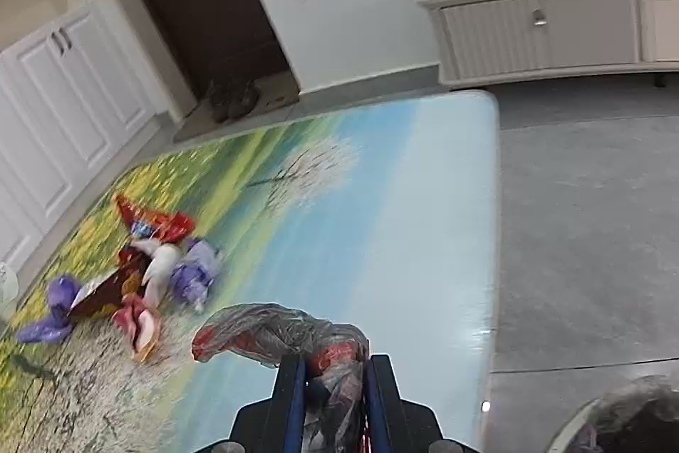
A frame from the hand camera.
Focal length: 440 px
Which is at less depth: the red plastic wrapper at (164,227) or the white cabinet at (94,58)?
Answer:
red plastic wrapper
